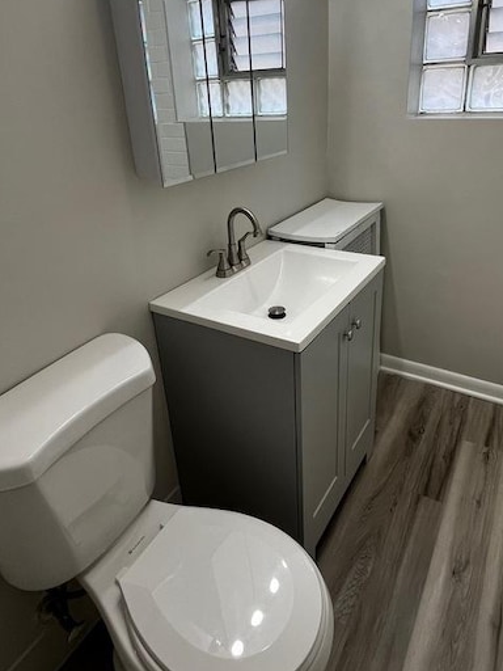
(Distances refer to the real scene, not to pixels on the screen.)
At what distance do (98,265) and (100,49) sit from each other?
51cm

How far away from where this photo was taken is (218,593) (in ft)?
3.38

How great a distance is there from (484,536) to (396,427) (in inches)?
21.8

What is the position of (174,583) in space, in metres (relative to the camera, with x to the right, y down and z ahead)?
(-0.16, 0.51, 1.06)

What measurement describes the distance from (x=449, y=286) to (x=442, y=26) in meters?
1.10

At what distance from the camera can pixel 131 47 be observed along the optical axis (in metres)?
1.01

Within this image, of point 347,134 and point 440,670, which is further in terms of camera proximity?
point 347,134

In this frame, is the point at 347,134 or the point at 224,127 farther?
the point at 347,134

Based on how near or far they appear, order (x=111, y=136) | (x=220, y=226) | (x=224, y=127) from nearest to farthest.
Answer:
(x=111, y=136)
(x=224, y=127)
(x=220, y=226)

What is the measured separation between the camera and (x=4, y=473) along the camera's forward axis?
87cm

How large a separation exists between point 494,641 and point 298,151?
68.3 inches

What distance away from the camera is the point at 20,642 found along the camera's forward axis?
1262mm

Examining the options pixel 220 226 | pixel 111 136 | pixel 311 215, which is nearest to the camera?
pixel 111 136

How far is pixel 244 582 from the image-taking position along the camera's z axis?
3.41 ft

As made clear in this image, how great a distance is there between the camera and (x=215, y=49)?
1218mm

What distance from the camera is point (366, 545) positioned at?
1.60 m

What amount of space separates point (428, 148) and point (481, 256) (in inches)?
20.0

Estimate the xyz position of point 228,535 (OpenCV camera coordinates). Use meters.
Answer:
(-0.05, 0.45, 1.13)

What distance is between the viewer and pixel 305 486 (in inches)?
53.7

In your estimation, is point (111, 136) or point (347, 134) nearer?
point (111, 136)

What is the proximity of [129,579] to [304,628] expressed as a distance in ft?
1.25

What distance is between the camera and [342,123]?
1.97 metres

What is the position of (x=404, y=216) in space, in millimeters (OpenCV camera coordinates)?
(697, -548, 2006)
